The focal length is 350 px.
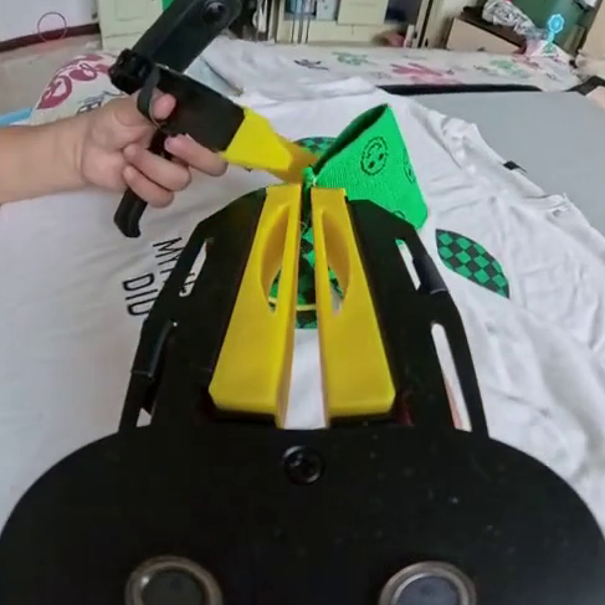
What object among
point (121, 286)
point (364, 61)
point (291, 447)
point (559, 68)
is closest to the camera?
point (291, 447)

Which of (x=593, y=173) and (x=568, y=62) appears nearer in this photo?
(x=593, y=173)

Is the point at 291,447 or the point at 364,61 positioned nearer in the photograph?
the point at 291,447

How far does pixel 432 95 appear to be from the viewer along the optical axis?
2.430ft

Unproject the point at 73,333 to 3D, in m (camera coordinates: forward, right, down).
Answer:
(0.309, -0.221, 0.043)

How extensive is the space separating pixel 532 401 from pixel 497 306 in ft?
0.37

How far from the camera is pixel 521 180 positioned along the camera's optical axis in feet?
1.70

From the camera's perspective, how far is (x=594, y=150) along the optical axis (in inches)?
27.70

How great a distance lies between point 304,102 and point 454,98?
0.44 metres

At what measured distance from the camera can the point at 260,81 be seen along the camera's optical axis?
0.67m

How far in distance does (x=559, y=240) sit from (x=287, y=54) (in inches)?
34.38

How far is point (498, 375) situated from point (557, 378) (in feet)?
0.25

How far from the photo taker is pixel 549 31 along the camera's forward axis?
1.39 meters

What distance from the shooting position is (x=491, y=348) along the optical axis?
1.107ft

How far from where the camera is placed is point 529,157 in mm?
614

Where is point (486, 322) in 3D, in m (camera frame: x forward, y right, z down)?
(0.352, 0.194, 0.030)

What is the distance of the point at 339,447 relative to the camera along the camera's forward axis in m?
0.06

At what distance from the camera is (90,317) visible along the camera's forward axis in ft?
1.05

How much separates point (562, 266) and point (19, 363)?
642 mm

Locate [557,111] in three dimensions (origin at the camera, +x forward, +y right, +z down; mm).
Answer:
(847, 854, -563)

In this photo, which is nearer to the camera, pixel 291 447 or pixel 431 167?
pixel 291 447

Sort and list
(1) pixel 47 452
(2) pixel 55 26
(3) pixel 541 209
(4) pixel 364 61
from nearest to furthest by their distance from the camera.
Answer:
(1) pixel 47 452, (3) pixel 541 209, (4) pixel 364 61, (2) pixel 55 26

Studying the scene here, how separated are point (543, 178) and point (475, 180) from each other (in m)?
0.20
